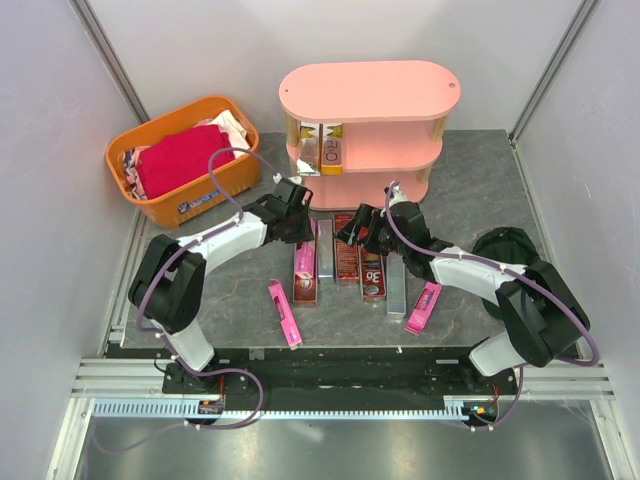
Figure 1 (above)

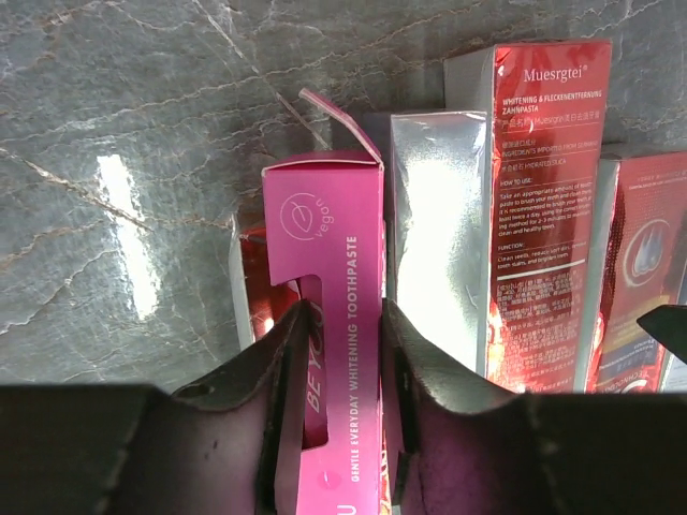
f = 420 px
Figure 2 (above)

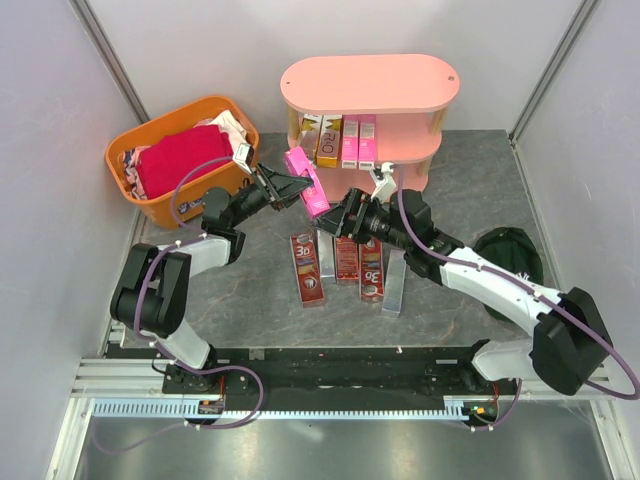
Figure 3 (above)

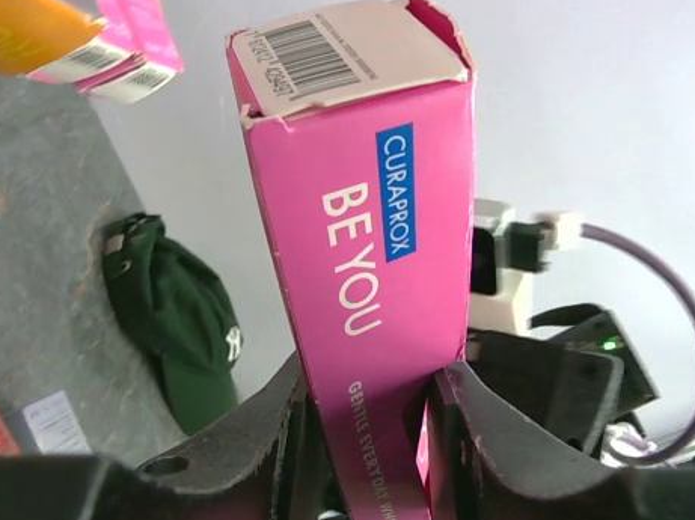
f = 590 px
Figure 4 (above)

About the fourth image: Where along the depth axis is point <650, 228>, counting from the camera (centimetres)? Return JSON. {"estimate_cm": 80.1}
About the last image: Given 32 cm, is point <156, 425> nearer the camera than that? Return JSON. {"estimate": false}
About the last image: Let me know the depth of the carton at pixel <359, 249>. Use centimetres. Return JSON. {"estimate_cm": 8.8}
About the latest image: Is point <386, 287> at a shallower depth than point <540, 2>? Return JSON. {"estimate": true}
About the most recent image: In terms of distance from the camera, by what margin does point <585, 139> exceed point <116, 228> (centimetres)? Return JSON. {"estimate_cm": 11.5}
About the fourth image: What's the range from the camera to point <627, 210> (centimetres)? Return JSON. {"estimate_cm": 79.5}
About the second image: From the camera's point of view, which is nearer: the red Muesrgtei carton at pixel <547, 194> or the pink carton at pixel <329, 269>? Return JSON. {"estimate": "pink carton"}
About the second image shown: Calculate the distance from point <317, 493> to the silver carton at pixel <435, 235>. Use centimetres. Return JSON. {"estimate_cm": 10.3}
